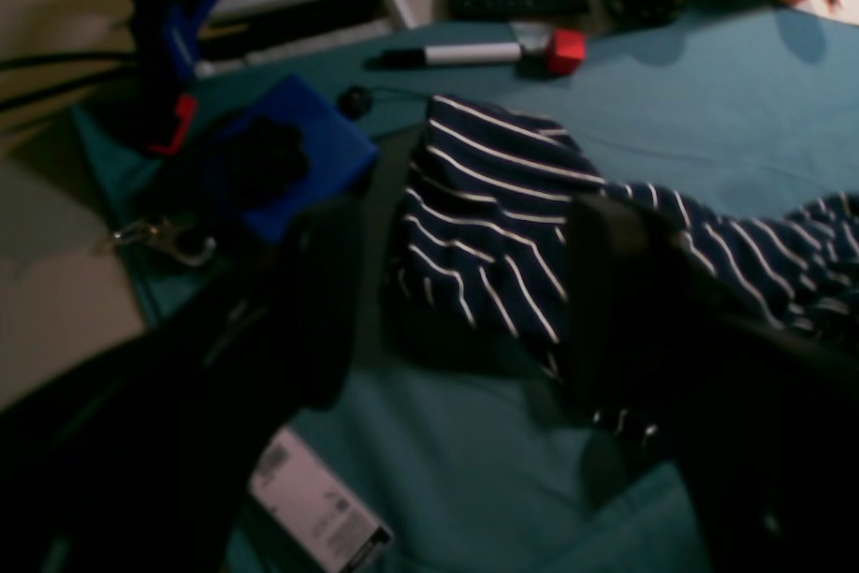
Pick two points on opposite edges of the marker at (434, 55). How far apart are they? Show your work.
Actual size ≈ 13.7 cm
Opposite edges: (379, 59), (522, 51)
Apparent size = √((522 − 379)² + (59 − 51)²) = 143 px
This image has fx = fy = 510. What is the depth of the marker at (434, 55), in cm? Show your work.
Distance from the camera = focal length × actual size ÷ apparent size = 510 × 13.7 ÷ 143 = 48.9 cm
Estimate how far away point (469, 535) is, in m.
0.39
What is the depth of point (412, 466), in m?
0.40
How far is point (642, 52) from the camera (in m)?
0.54
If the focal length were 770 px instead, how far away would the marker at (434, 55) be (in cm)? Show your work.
Distance from the camera = focal length × actual size ÷ apparent size = 770 × 13.7 ÷ 143 = 73.8 cm
